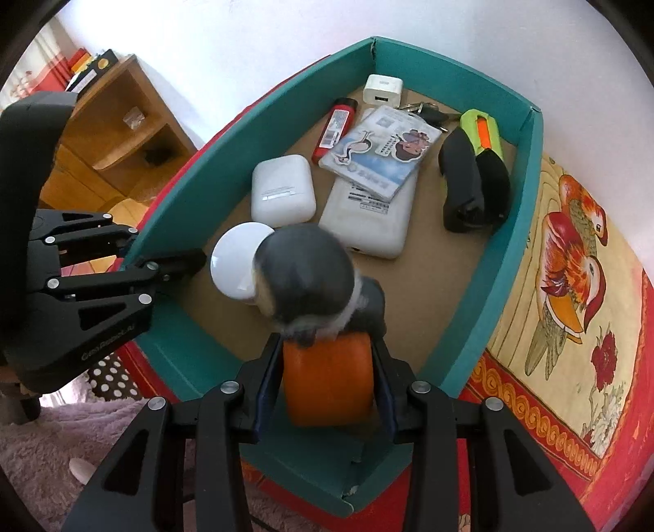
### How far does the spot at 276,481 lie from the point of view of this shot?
About 81 millimeters.

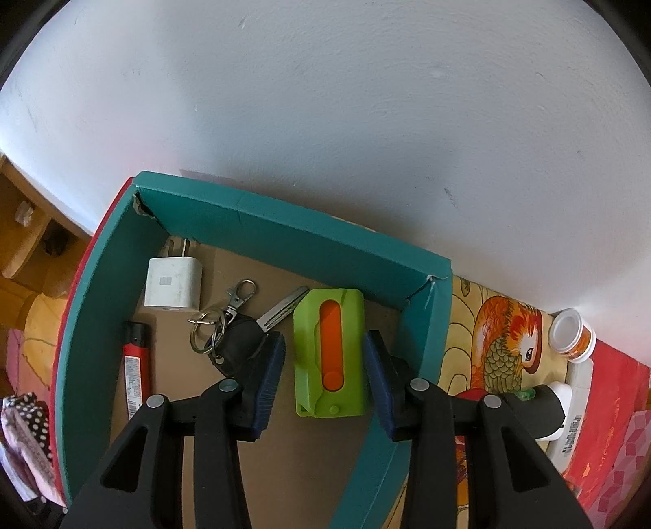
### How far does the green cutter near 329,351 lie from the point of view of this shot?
About 126 millimeters.

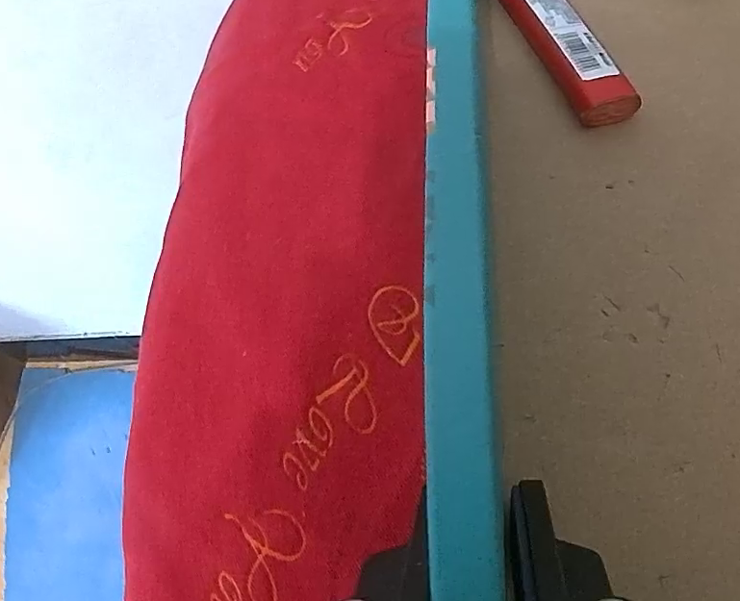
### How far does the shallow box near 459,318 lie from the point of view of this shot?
About 92 millimeters.

